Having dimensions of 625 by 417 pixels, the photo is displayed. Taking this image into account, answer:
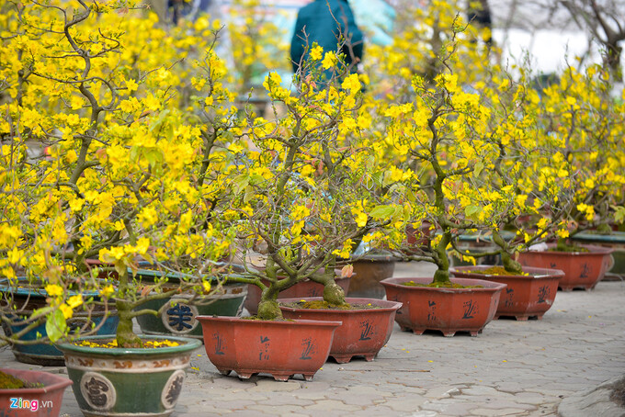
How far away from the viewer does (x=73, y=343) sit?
848 cm

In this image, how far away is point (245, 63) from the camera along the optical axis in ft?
121

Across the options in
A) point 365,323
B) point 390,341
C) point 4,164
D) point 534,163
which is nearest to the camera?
point 4,164

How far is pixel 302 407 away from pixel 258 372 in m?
1.17

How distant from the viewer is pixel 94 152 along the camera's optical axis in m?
11.7

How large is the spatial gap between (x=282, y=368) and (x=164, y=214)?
2.89 meters

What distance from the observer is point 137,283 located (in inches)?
346

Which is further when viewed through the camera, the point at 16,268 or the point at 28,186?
the point at 28,186

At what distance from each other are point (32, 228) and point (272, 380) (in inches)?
124

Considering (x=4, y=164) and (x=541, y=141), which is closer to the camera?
(x=4, y=164)

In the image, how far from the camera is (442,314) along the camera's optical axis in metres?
14.6

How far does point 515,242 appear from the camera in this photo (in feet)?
58.5

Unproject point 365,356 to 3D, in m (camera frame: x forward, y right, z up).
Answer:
(12.35, 0.42, -1.18)

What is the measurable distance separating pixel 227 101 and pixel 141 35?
14.4 m

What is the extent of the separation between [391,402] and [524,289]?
290 inches

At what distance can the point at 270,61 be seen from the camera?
38.4 meters

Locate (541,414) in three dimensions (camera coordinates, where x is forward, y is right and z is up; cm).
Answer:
(927, 137, -123)

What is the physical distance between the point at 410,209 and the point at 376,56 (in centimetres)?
1959

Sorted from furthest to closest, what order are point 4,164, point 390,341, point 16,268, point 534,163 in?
point 534,163 → point 390,341 → point 4,164 → point 16,268

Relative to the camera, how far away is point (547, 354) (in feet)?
44.1

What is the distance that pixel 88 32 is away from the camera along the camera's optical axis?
1144 centimetres

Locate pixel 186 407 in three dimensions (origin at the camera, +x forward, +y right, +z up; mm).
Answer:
(9206, -749, -1179)

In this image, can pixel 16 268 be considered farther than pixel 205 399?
No
